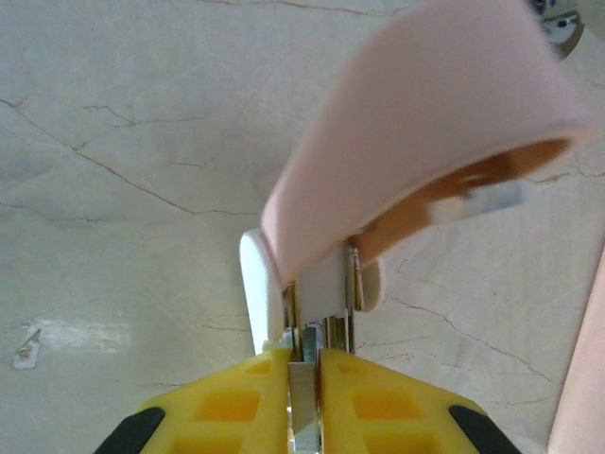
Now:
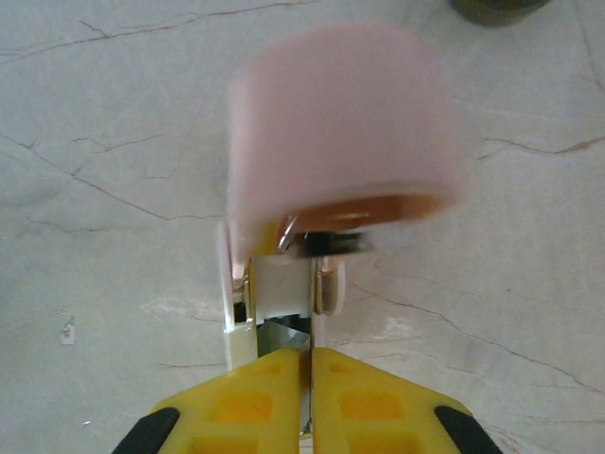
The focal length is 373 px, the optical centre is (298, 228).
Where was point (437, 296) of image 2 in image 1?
[442, 299]
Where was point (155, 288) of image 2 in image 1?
[164, 293]
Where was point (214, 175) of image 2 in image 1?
[255, 169]
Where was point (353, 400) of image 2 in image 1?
on the gripper
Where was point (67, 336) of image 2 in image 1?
[25, 357]
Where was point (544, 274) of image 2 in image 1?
[519, 280]
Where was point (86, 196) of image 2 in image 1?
[90, 177]
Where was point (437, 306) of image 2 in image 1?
[441, 309]
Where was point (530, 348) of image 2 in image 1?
[503, 343]
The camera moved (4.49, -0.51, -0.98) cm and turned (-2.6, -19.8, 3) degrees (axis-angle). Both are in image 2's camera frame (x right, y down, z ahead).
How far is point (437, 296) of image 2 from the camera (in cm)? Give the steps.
Match in image 1: (442, 299)
Lens distortion: small
With the camera's turn undone = (442, 299) rotated by (2.6, 19.8, -3) degrees = (623, 283)
Parallax in x = 623 - 437 = 186 px
Pixels from centre = 623 - 298 = 325 px
Depth = (focal length · move right - pixels from centre · move ahead) / parallax = (373 · 4.49 - 325 · (-0.98)) / 186 = (1674.77 - (-318.5)) / 186 = 1993.27 / 186 = 10.7 cm
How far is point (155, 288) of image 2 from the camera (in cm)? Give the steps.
Match in image 1: (164, 293)
Lens distortion: small
With the camera's turn undone = (164, 293) rotated by (2.6, 19.8, -3) degrees = (302, 276)
Parallax in x = 302 - 155 = 147 px
Pixels from centre = 302 - 298 = 4 px
Depth = (focal length · move right - pixels from centre · move ahead) / parallax = (373 · 4.49 - 4 · (-0.98)) / 147 = (1674.77 - (-3.92)) / 147 = 1678.69 / 147 = 11.4 cm
